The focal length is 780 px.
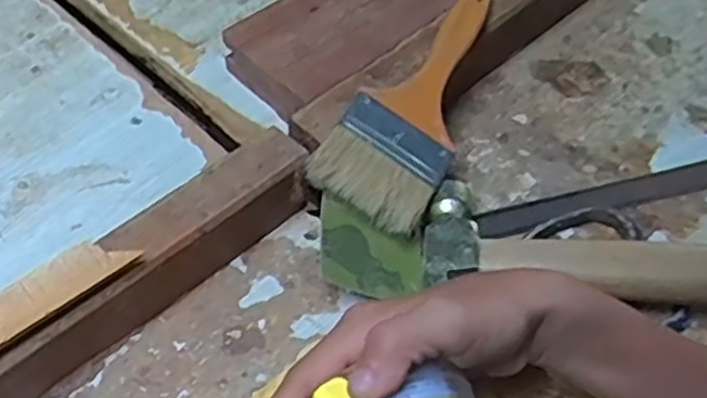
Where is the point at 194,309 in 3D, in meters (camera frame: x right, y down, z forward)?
(-0.092, 0.063, 0.434)

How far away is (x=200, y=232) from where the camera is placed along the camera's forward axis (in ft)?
1.364

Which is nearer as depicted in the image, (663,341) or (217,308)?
(663,341)

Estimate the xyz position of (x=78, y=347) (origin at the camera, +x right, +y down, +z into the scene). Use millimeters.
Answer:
(-142, 76, 384)

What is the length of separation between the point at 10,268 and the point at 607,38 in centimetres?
45.4

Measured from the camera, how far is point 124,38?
0.583m

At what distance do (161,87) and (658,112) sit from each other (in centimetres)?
34.5

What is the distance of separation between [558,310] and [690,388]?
0.261ft

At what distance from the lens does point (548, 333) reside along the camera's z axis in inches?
13.82

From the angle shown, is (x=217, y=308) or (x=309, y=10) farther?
(x=309, y=10)

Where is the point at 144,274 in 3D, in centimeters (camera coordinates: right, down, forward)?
(-11.0, 4.0, 39.6)

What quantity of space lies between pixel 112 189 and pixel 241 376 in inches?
6.23

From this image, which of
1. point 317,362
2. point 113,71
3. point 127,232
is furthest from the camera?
point 113,71

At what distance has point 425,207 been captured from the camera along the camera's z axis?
1.513ft

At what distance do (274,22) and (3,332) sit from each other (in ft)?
0.957

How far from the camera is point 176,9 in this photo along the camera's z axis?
61.3cm

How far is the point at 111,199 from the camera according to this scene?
48.1cm

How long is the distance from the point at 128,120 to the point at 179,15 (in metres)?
0.120

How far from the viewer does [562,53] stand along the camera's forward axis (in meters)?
0.599

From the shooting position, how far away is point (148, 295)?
40.4 centimetres

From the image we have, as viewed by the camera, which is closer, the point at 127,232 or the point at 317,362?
the point at 317,362

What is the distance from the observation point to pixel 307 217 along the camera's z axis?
47.9 centimetres

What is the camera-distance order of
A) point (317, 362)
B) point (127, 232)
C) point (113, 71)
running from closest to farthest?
point (317, 362)
point (127, 232)
point (113, 71)
